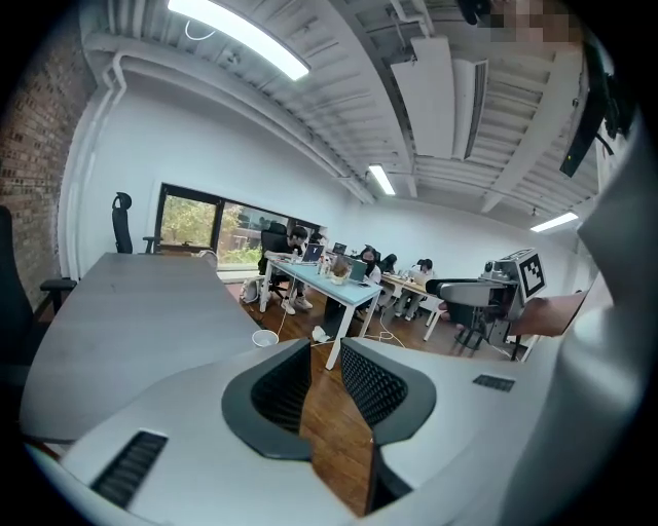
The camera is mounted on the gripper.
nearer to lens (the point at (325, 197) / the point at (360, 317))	point at (360, 317)
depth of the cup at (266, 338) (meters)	0.42
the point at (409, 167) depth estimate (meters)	2.21
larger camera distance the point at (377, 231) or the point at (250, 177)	point at (377, 231)
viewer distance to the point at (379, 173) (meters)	2.19
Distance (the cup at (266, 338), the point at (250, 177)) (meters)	2.42
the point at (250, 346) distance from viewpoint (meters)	0.44
